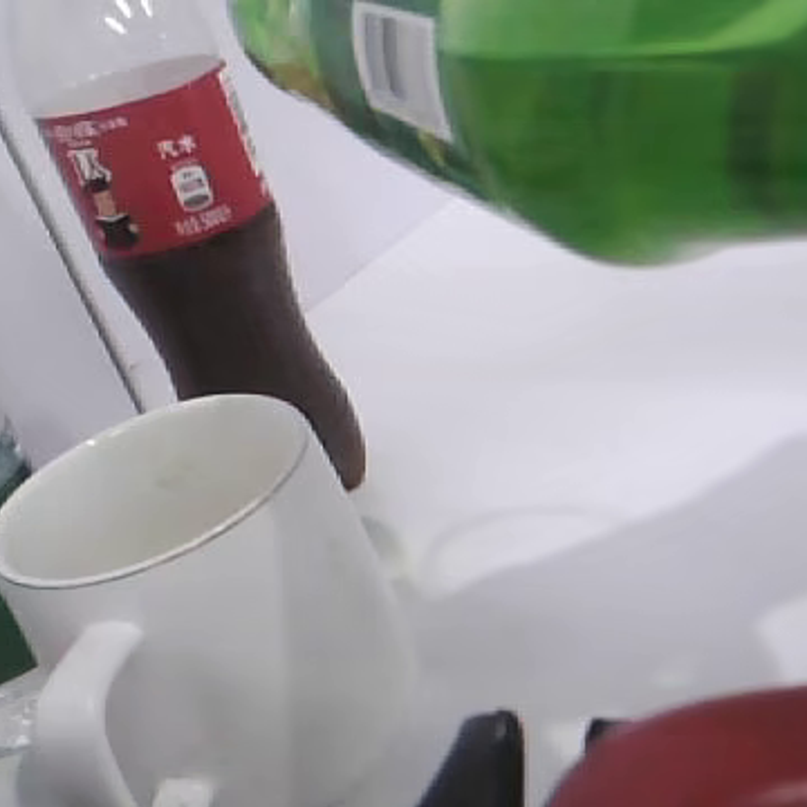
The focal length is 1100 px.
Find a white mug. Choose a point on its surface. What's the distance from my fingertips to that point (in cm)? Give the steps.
Where the fingertips would meet: at (545, 791), depth ~ 12.0 cm
White mug: at (198, 592), depth ~ 24.8 cm
Forward = object depth - fingertip depth = 24.8 - 12.0 = 12.8 cm
Right of the fingertips ~ -7.6 cm
Down from the fingertips ~ -1.1 cm
Distance = sqrt(forward**2 + right**2 + down**2) = sqrt(12.8**2 + (-7.6)**2 + (-1.1)**2) = 14.9 cm
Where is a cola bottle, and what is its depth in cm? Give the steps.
Location: (124, 79)
Edge pixels: (107, 273), (277, 209)
Span in the image = sqrt((277 - 107)**2 + (273 - 209)**2) = 182 px
Real span ~ 5.8 cm
Distance = focal length * real span / span in the image = 1100 * 5.8 / 182 = 35.1 cm
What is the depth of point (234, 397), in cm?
30.7
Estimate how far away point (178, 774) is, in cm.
26.4
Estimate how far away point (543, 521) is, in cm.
37.3
